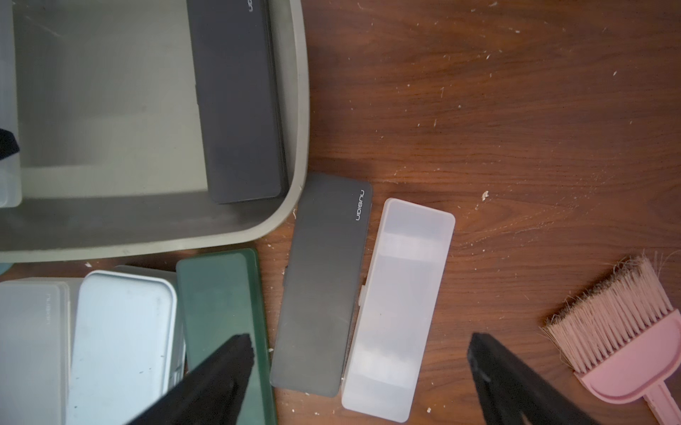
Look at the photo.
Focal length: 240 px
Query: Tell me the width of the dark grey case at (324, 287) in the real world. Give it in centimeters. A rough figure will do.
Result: 7 cm.
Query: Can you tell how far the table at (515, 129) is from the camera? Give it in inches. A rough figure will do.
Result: 10 in.
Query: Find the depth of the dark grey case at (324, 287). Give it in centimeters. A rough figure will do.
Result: 23 cm.
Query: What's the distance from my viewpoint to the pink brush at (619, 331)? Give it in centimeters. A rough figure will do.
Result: 25 cm.
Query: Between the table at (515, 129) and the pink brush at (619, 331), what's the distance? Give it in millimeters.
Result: 224 mm.
